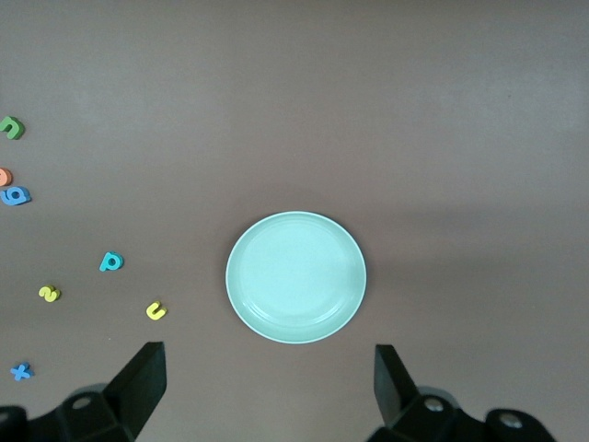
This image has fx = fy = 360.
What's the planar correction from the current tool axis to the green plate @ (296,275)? right 14 mm / down 60 mm
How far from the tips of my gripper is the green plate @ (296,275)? about 359 mm
